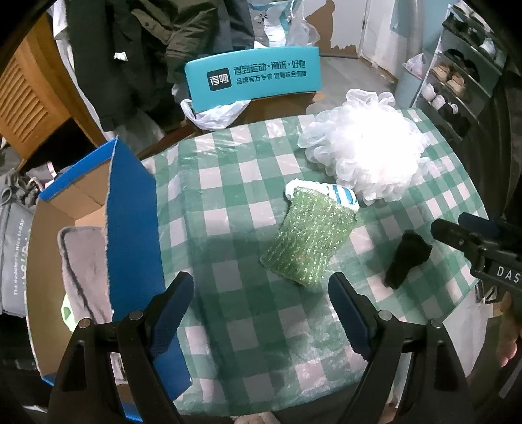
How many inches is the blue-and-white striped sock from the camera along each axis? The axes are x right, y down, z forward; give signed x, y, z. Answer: (3.7, -1.1, 8.7)
